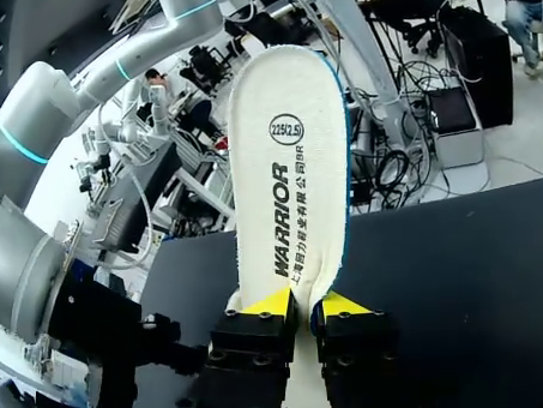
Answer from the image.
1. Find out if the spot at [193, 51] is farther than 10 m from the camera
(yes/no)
no
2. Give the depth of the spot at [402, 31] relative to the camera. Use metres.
around 1.581 m
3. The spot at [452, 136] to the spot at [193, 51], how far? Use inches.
around 210.2 in
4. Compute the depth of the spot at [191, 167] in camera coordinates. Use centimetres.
around 196.9 cm
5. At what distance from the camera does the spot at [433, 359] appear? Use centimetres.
around 20.0 cm
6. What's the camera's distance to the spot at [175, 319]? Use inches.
around 20.2 in
